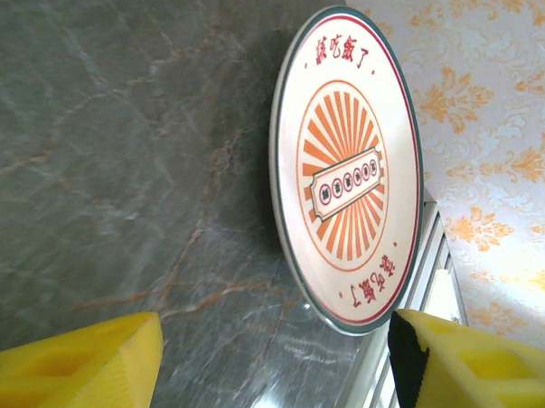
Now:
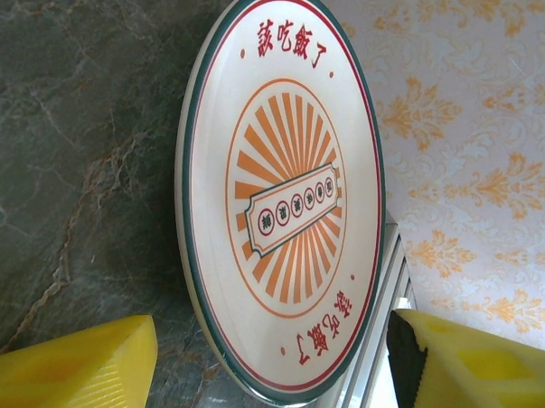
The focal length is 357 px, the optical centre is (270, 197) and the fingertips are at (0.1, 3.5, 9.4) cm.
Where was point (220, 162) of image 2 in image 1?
[292, 148]
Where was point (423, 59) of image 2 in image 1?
[456, 50]
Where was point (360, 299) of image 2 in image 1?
[401, 263]
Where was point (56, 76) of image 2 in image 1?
[193, 94]
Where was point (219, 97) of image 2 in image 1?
[290, 99]
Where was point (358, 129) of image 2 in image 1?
[397, 117]
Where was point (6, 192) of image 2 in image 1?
[172, 170]
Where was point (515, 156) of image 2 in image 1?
out of view
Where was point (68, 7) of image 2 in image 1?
[197, 48]
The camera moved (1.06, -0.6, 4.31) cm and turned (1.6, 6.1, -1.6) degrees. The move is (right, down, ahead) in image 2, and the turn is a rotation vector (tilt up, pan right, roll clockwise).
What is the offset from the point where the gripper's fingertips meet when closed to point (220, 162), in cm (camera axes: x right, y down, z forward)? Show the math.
In image 1: (292, 148)
Lens distortion: small
Corrected for the turn = (292, 148) rotated by (-1.6, -6.1, 1.6) degrees = (255, 158)
Disparity in x = 255 - 220 = 35 px
Pixels from centre = 255 - 270 = -15 px
Depth = (focal length × move right - pixels from centre × move ahead) / disparity = (357 × 1.06 - (-15) × 4.31) / 35 = (378.42 - (-64.65)) / 35 = 443.07 / 35 = 12.7 cm
Right of the camera = (x - centre x) × depth / focal length = (220 - 270) × 12.7 / 357 = -1.8 cm
Down from the camera = (y - centre y) × depth / focal length = (162 - 197) × 12.7 / 357 = -1.2 cm
Offset = (right, down, depth) - fingertips = (-1.8, -1.2, 12.7) - (0.1, 3.5, 9.4) = (-1.9, -4.7, 3.3) cm
Would the fingertips close on that exact spot? no
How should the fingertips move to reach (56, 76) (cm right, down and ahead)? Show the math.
In image 1: (193, 94)
Lens distortion: small
Corrected for the turn = (193, 94) rotated by (-1.6, -6.1, 1.6) degrees = (156, 99)
Disparity in x = 156 - 56 = 100 px
Pixels from centre = 156 - 270 = -114 px
Depth = (focal length × move right - pixels from centre × move ahead) / disparity = (357 × 1.06 - (-114) × 4.31) / 100 = (378.42 - (-491.34)) / 100 = 869.76 / 100 = 8.7 cm
Right of the camera = (x - centre x) × depth / focal length = (56 - 270) × 8.7 / 357 = -5.2 cm
Down from the camera = (y - centre y) × depth / focal length = (76 - 197) × 8.7 / 357 = -2.9 cm
Offset = (right, down, depth) - fingertips = (-5.2, -2.9, 8.7) - (0.1, 3.5, 9.4) = (-5.3, -6.4, -0.7) cm
Would the fingertips close on that exact spot? no
